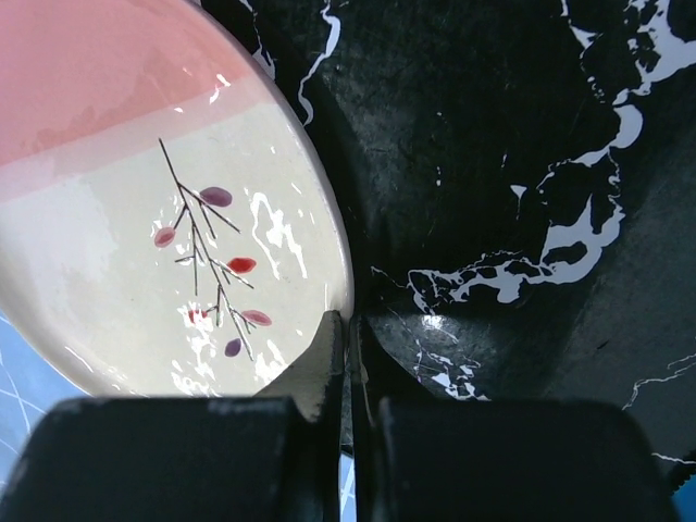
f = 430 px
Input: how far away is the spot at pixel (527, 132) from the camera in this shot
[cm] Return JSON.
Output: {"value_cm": 11.1}
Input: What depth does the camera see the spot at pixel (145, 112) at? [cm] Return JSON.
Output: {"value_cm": 14.4}
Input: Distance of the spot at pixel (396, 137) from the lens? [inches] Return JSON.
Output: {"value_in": 4.9}
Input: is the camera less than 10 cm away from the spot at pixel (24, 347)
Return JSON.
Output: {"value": false}
